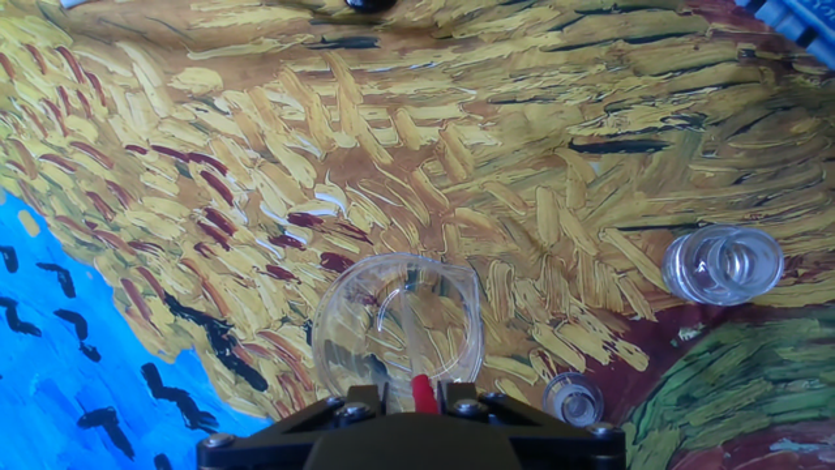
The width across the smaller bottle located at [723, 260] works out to 0.044 m.
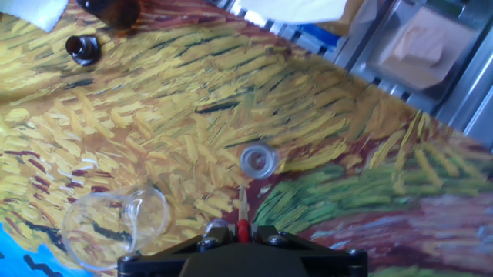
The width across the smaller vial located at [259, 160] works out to 0.043 m.
